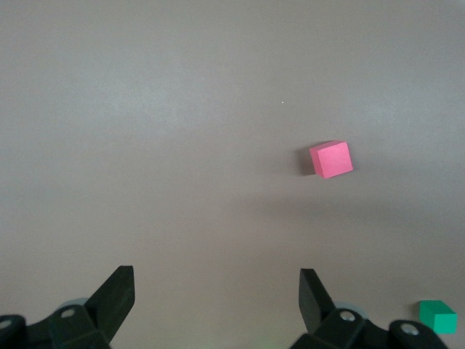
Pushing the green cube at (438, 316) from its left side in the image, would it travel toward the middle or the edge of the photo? the edge
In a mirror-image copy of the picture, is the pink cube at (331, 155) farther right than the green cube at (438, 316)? yes
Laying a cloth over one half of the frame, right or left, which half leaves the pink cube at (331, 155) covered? right
